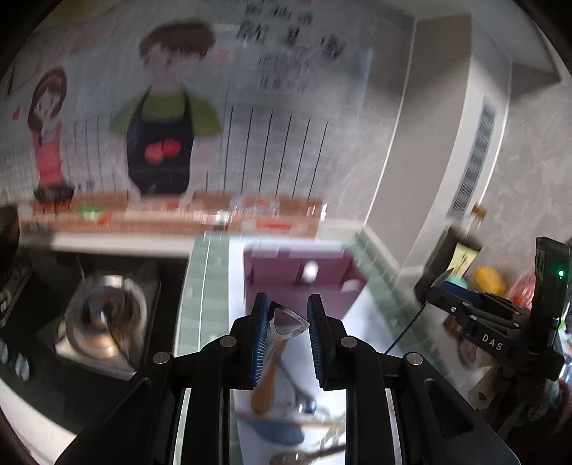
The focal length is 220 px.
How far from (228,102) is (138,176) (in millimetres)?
261

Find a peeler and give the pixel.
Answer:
(282, 334)

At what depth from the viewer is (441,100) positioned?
0.294 m

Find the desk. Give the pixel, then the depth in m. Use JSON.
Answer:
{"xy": [361, 318], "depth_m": 0.399}

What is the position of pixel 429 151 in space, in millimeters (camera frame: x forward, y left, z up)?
(360, -297, 188)

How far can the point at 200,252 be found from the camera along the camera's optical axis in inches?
18.39

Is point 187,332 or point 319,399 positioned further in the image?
point 187,332

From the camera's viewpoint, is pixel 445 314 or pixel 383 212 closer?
pixel 445 314

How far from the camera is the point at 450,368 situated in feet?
0.975

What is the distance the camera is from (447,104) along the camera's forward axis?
0.928 feet

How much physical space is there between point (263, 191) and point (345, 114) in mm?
261

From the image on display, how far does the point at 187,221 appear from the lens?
49.2 cm

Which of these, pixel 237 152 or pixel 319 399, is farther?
pixel 237 152

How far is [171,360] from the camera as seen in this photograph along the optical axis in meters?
0.061

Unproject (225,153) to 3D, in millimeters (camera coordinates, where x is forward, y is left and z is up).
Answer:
(430, 131, 189)

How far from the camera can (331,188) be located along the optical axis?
53.0 cm

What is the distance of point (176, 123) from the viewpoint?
36.5 centimetres

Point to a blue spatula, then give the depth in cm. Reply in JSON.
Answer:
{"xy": [275, 431], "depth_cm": 20.8}

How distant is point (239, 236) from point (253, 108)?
305 mm

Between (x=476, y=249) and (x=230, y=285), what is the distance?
1.716 ft
